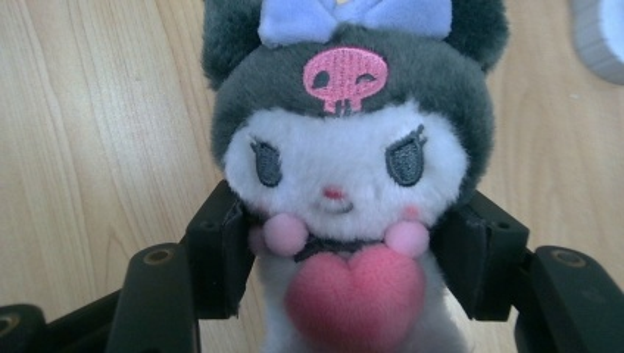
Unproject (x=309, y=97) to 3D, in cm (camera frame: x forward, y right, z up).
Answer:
(6.9, 0.0, 1.7)

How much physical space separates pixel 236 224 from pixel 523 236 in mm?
64

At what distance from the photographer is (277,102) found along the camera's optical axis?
2.77 inches

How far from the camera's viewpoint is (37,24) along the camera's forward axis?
171mm

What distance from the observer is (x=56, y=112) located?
0.562 feet

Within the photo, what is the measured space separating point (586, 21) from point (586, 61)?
2.0cm

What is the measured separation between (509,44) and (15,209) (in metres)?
0.28

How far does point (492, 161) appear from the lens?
0.17 m

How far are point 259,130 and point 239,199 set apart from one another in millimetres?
21

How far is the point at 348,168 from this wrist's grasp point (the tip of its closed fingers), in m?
0.04

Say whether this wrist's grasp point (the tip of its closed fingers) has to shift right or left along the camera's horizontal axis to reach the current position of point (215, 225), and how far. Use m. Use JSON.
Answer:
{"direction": "left", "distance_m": 0.030}

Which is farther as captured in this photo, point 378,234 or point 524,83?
point 524,83

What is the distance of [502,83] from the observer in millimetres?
168

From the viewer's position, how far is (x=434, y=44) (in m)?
0.07

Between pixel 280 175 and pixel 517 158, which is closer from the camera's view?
pixel 280 175

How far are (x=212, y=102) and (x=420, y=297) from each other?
142 millimetres

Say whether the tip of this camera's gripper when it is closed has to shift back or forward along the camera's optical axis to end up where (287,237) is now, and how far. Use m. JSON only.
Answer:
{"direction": "back", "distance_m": 0.038}

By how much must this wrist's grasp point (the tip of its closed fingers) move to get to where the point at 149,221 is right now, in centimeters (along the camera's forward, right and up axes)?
(5.8, -9.6, -1.8)

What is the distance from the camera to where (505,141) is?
0.17 meters

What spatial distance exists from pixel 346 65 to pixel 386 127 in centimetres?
1.5

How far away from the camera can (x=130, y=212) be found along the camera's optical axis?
171 mm

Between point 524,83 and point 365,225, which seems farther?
point 524,83

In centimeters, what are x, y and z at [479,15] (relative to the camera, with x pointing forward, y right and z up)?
(6.9, 3.6, 3.5)

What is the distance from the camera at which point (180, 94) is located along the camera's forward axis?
17.0 cm

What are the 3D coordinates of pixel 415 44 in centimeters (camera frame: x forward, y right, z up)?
(6.7, 2.2, 2.8)
